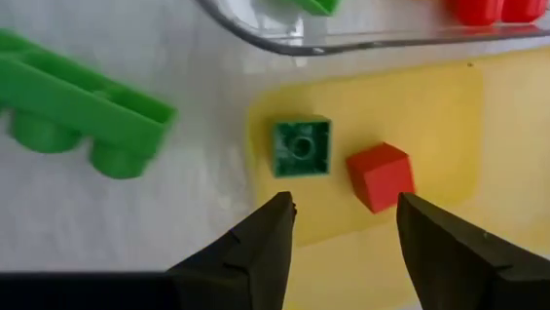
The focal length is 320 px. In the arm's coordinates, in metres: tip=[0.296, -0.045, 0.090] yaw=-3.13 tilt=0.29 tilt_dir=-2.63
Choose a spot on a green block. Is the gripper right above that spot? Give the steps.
Green block: at (300, 147)
Going straight down, the gripper lands at: (292, 157)
Offset right in the image ≈ 0.005 m
Offset up in the image ≈ 0.006 m
Image right, in the arm's axes = (cos(yaw), sin(yaw)) = (cos(-3.13), sin(-3.13)) = (-1.000, -0.012)
Image up, in the arm's axes = (-sin(yaw), cos(yaw)) = (0.012, -1.000)
Move = offset right × image right + offset up × image up = 0.005 × (-1.000, -0.012) + 0.006 × (0.012, -1.000) = (-0.005, -0.006) m
New position = tip + move = (0.296, -0.045) + (-0.005, -0.006) = (0.291, -0.051) m
Length of the move = √((-0.005)² + (-0.006)²) = 0.008 m
Lined up (within 0.02 m)? 0.008 < 0.02, so yes
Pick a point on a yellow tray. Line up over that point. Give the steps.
Yellow tray: at (438, 109)
Going straight down, the gripper lands at: (292, 157)
Offset right in the image ≈ 0.110 m
Offset up in the image ≈ 0.026 m
Image right, in the arm's axes = (cos(yaw), sin(yaw)) = (cos(-3.13), sin(-3.13)) = (-1.000, -0.012)
Image up, in the arm's axes = (-sin(yaw), cos(yaw)) = (0.012, -1.000)
Move = offset right × image right + offset up × image up = 0.110 × (-1.000, -0.012) + 0.026 × (0.012, -1.000) = (-0.110, -0.027) m
New position = tip + move = (0.296, -0.045) + (-0.110, -0.027) = (0.186, -0.072) m
Length of the move = √((-0.110)² + (-0.027)²) = 0.113 m
Lined up to begin with (within 0.02 m)? 0.113 ≥ 0.02, so no
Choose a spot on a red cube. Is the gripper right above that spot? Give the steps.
Red cube: at (380, 174)
Going straight down, the gripper lands at: (292, 157)
Offset right in the image ≈ 0.052 m
Offset up in the image ≈ -0.011 m
Image right, in the arm's axes = (cos(yaw), sin(yaw)) = (cos(-3.13), sin(-3.13)) = (-1.000, -0.012)
Image up, in the arm's axes = (-sin(yaw), cos(yaw)) = (0.012, -1.000)
Move = offset right × image right + offset up × image up = 0.052 × (-1.000, -0.012) + (-0.011) × (0.012, -1.000) = (-0.052, 0.010) m
New position = tip + move = (0.296, -0.045) + (-0.052, 0.010) = (0.244, -0.035) m
Length of the move = √((-0.052)² + 0.010²) = 0.053 m
Lined up (within 0.02 m)? 0.053 ≥ 0.02, so no
